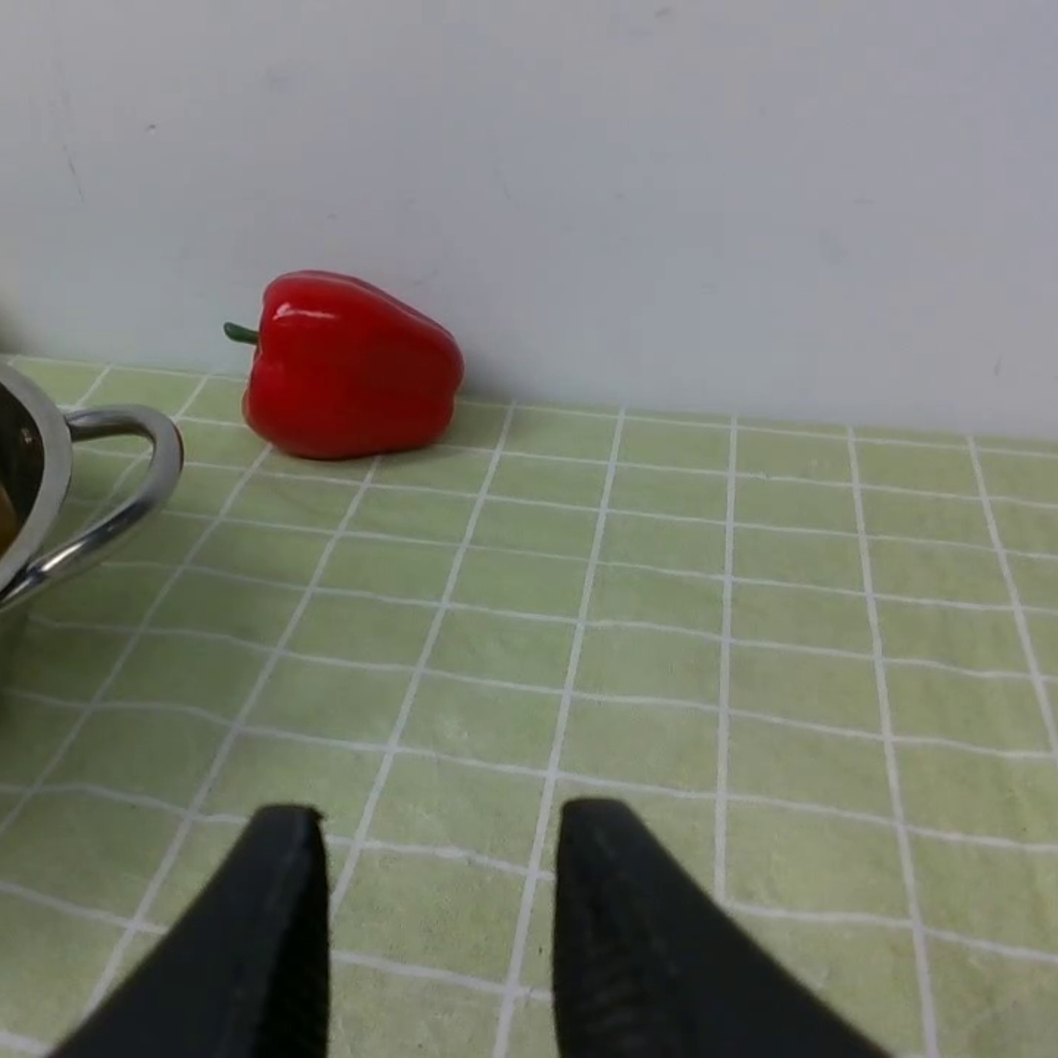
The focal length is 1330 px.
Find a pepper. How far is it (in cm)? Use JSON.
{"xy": [354, 376], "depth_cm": 53.2}
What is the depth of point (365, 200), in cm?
57.4
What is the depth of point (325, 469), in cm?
55.3
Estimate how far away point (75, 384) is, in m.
0.622
